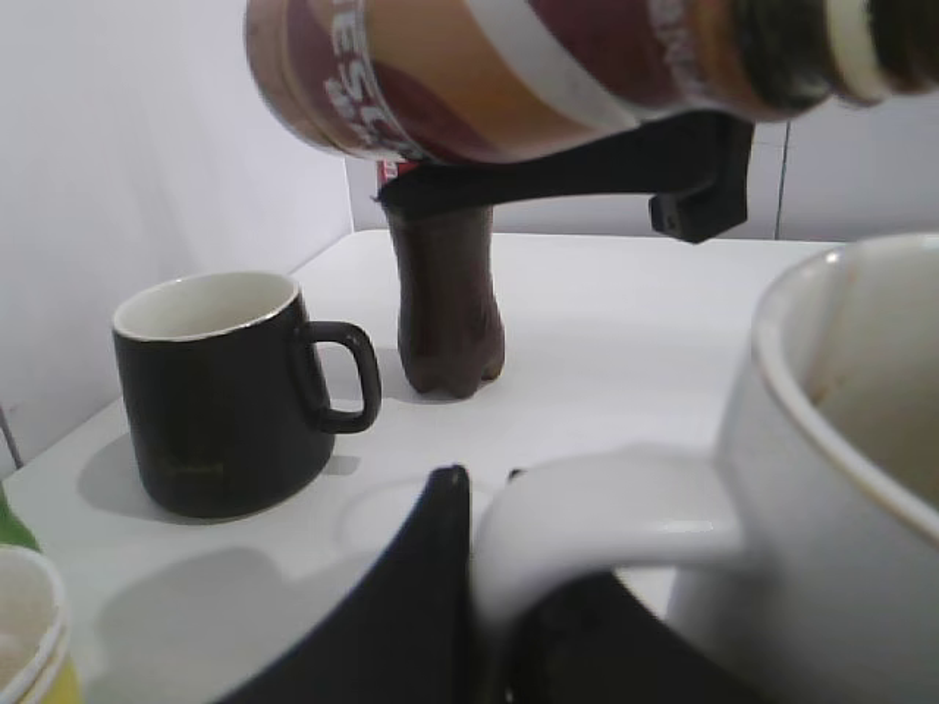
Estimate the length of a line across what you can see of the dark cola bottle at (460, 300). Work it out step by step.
Actual span ≈ 5.4 cm
Edge pixels: (399, 306), (495, 298)
Span in pixels = √((495 - 399)² + (306 - 298)²) = 96 px
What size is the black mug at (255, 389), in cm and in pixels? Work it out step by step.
Actual span ≈ 10.9 cm
Edge pixels: (126, 415), (376, 365)
Span in pixels = √((376 - 126)² + (415 - 365)²) = 255 px
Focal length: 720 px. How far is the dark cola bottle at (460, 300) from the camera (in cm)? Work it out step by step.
Depth = focal length · actual span / span in pixels = 720 · 5.4 / 96 = 40.5 cm
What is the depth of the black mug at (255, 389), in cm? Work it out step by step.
Depth = focal length · actual span / span in pixels = 720 · 10.9 / 255 = 30.8 cm
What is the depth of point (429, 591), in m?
0.081
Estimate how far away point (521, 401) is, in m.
0.402
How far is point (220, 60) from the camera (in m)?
0.514
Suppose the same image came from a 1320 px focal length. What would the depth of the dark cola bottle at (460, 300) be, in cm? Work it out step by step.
Depth = focal length · actual span / span in pixels = 1320 · 5.4 / 96 = 74.3 cm
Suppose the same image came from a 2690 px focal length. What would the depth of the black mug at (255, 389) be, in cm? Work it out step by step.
Depth = focal length · actual span / span in pixels = 2690 · 10.9 / 255 = 115.0 cm
